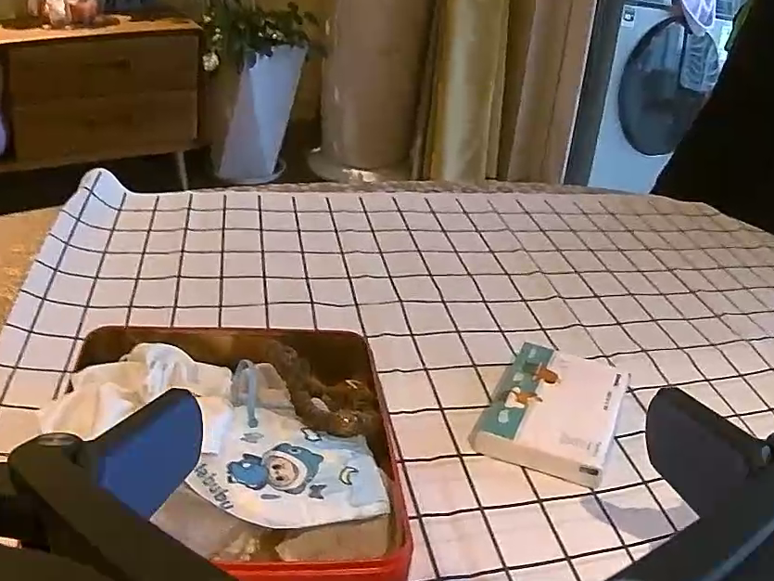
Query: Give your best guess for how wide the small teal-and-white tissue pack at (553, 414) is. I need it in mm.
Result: roughly 88 millimetres
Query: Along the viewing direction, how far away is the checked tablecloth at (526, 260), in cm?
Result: That's 70.4 centimetres.
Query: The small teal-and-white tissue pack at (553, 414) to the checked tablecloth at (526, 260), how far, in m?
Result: About 0.271 metres apart.
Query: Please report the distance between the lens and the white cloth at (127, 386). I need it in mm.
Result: 354 millimetres from the camera.
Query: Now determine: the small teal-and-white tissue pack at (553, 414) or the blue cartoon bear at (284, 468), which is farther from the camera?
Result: The small teal-and-white tissue pack is deeper.
